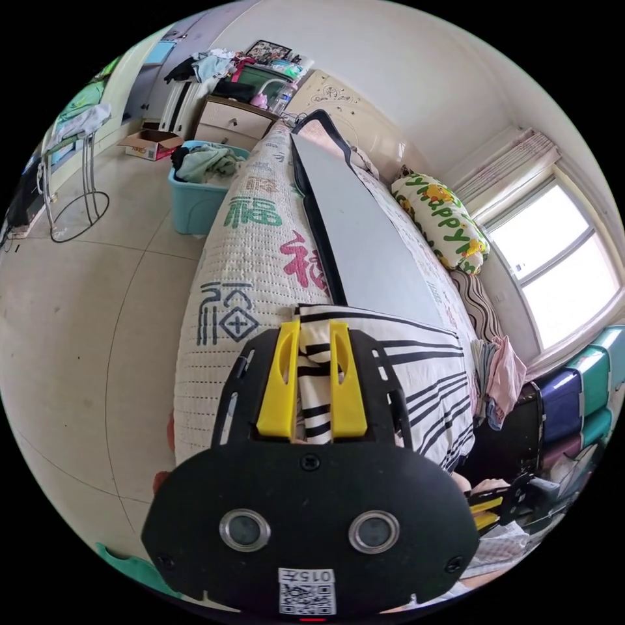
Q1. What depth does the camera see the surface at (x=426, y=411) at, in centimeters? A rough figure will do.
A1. about 25cm

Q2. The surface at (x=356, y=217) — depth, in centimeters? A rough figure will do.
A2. about 46cm

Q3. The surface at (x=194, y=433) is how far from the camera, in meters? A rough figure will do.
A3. about 0.12m

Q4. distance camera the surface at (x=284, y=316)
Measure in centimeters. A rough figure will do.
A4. about 20cm

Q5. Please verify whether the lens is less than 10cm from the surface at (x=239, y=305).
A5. no

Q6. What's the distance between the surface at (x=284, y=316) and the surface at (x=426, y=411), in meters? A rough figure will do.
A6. about 0.27m

